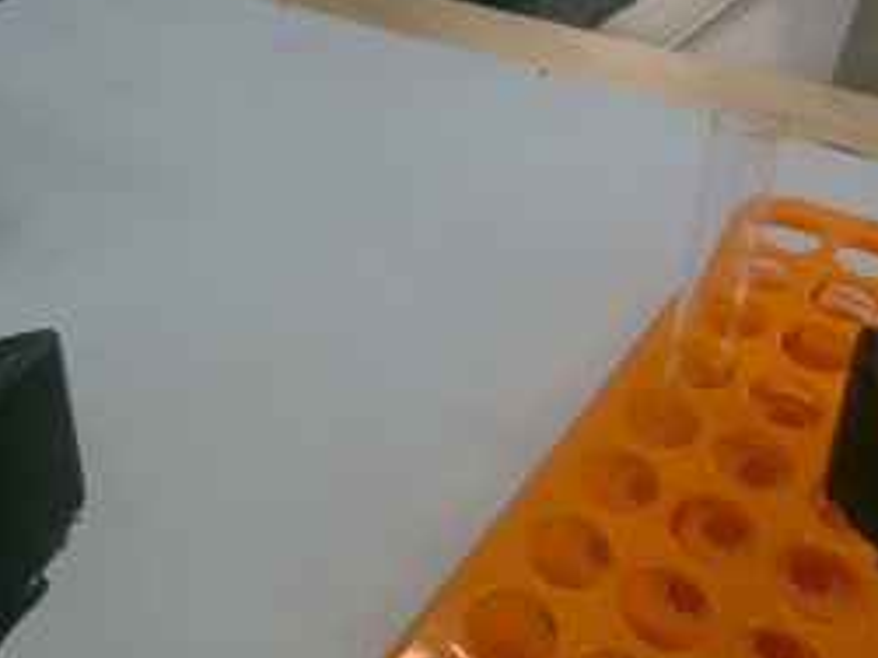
Stitching this image onto the left end of a panorama, would the test tube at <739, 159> sit nearer the stitch line than the far edge?
Answer: Yes.
Turned upside down by a half turn, would the image show the orange rack at <669, 631> in its left half?
Answer: Yes.
If every pixel's x were replaced by width minus x, which side would the test tube land on, left or right?
Answer: Left.
